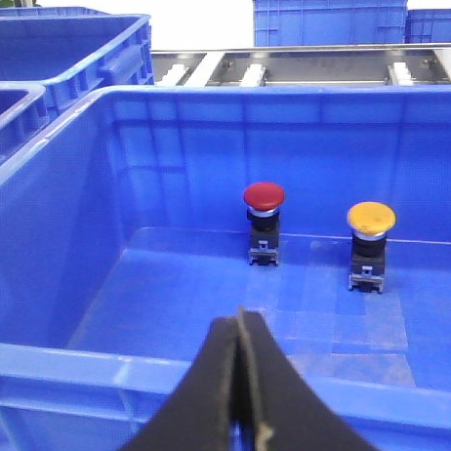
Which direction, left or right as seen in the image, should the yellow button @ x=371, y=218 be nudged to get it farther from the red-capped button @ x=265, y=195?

Right.

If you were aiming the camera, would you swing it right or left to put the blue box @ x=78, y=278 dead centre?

Left.

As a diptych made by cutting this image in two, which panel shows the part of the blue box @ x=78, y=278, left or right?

Left.

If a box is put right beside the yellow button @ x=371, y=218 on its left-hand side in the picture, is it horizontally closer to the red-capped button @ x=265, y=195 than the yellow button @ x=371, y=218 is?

Yes.

